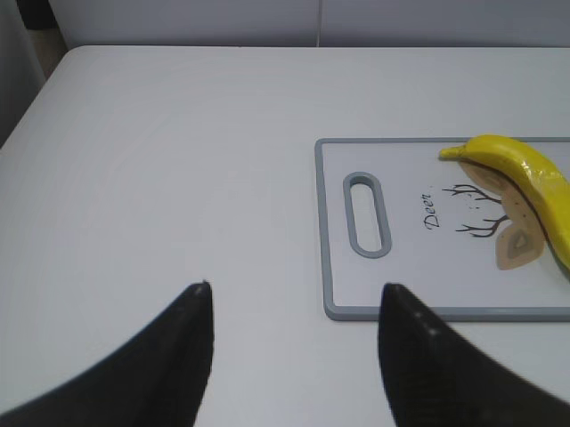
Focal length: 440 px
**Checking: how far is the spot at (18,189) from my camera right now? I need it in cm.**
Close to 48.1 centimeters.

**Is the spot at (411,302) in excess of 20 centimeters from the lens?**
nope

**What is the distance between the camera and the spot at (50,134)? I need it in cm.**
54.1 centimeters from the camera.

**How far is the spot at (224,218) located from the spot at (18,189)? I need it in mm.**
Roughly 234 millimeters in a straight line.

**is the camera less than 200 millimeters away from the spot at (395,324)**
yep

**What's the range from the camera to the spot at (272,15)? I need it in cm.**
66.0 centimeters or so.

